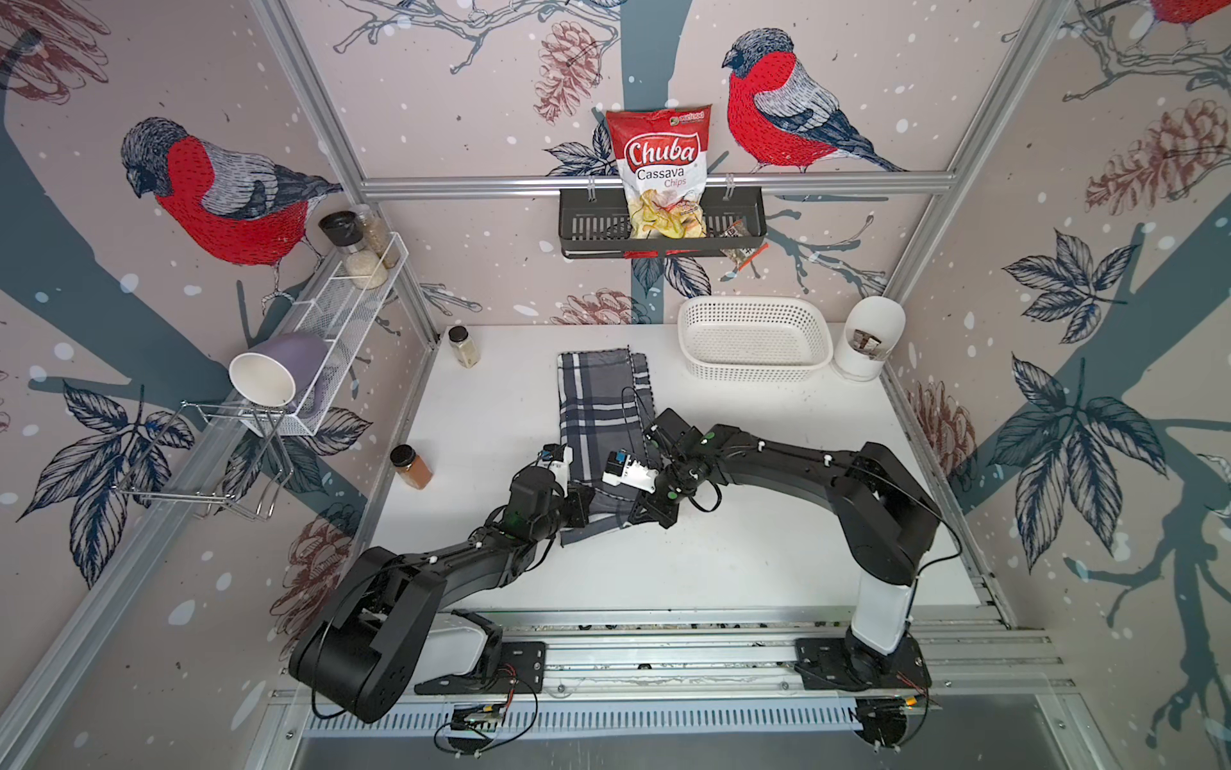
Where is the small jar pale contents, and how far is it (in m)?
(466, 353), 1.130 m
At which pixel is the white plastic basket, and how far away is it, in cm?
(720, 339), 121.0 cm
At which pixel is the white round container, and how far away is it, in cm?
(871, 328), 106.8 cm
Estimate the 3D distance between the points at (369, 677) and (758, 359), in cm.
98.2
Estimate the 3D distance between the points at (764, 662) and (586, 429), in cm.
54.0
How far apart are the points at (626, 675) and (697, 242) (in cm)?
76.5
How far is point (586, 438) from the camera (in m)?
1.017
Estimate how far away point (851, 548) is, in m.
0.515
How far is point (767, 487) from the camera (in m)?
0.607
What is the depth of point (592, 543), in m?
0.859
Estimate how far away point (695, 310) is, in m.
1.213
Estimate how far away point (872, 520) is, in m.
0.483
